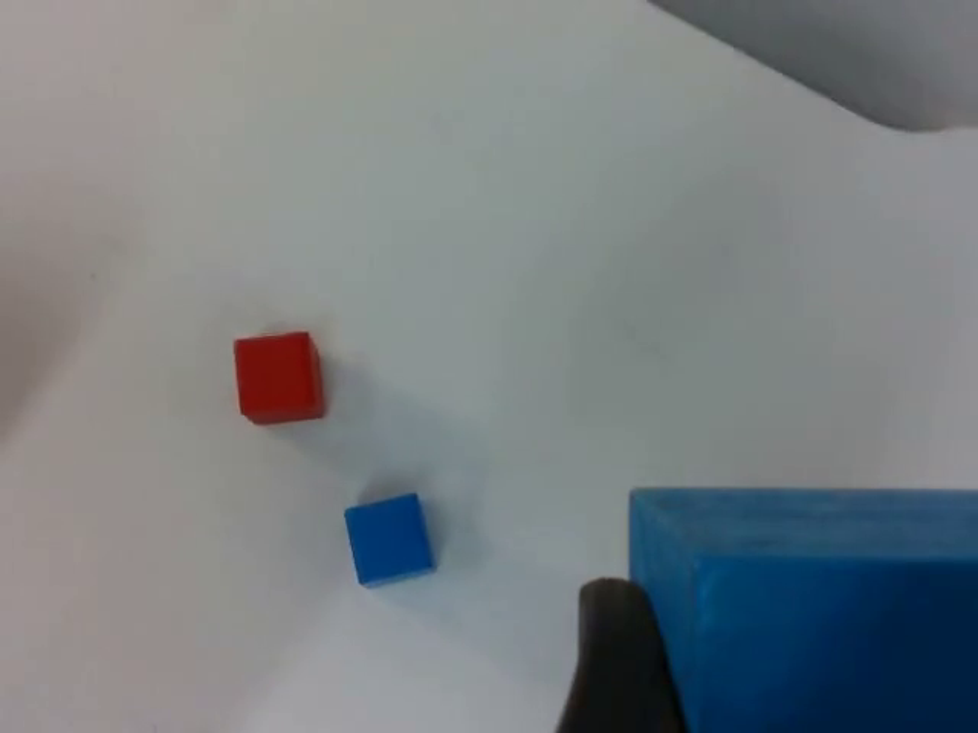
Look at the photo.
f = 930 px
Seen from the camera, of the red cube and the large blue block at (816, 611) the further one is the red cube.
Taking depth into account, the small blue block at (388, 535) and the red cube at (280, 377) are 74 mm apart.
The span of the small blue block at (388, 535) from edge to edge is 28 mm.
The z-distance from the camera to the small blue block at (388, 535) is 348 mm.
